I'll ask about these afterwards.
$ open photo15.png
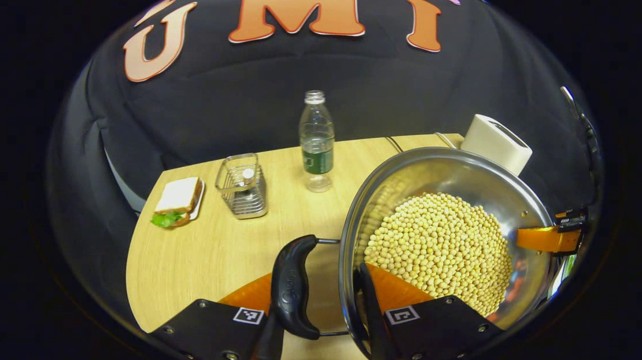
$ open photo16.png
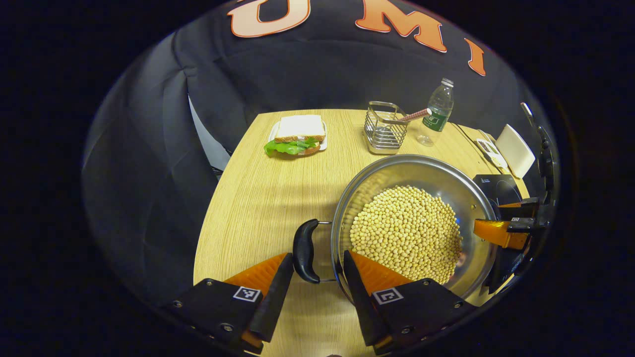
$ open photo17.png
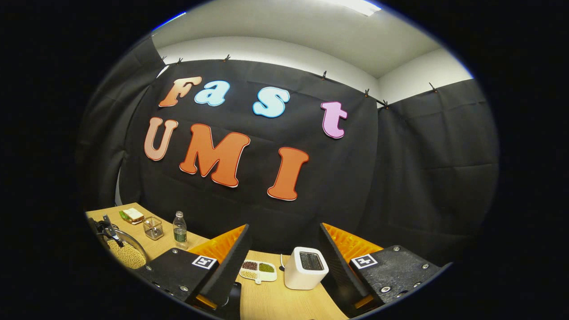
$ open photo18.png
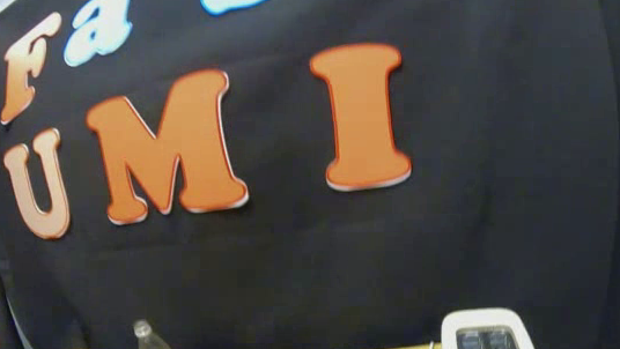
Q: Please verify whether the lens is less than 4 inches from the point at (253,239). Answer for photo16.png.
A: no
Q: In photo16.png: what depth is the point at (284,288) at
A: 3.8 inches
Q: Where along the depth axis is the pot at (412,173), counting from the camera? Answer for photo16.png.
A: 8.9 inches
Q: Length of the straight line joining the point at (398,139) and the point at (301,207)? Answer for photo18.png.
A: 8.6 inches
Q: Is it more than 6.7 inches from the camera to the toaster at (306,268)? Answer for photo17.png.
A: yes
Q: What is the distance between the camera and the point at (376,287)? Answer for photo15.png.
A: 3.7 inches
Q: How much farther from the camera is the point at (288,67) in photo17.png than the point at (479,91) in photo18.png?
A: 8.9 inches
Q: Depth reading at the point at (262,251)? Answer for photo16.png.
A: 7.8 inches
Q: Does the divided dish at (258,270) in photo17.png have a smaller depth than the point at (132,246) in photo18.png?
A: yes
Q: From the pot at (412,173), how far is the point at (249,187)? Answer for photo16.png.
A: 11.3 inches
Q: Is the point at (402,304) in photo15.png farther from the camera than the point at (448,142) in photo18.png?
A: no
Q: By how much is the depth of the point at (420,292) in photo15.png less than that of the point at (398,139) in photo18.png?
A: 21.5 inches
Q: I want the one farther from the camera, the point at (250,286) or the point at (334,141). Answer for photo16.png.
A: the point at (334,141)
